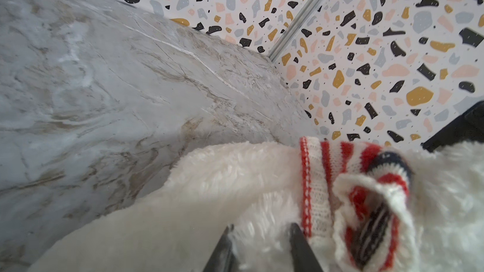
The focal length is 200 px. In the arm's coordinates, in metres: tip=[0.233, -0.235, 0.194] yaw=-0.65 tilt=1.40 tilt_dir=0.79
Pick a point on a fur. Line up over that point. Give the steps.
Fur: at (478, 202)
Spot straight below the gripper: (259, 239)
Error right in the picture: about 0.056 m
Error up in the picture: about 0.002 m
Picture right, in the arm's axes = (cos(yaw), sin(yaw)) = (cos(-0.65), sin(-0.65)) = (0.796, -0.605)
Picture up, in the arm's axes = (-sin(yaw), cos(yaw)) = (0.605, 0.796)
Move = error right * picture right + error up * picture up = 0.056 * (0.796, -0.605) + 0.002 * (0.605, 0.796) = (0.046, -0.032) m
Goal = tip + move = (0.233, -0.235) + (0.046, -0.032) = (0.279, -0.267) m
Length of the move = sqrt(0.046^2 + (-0.032)^2) = 0.056 m
Already lined up (within 0.02 m)? 0.056 >= 0.02, so no
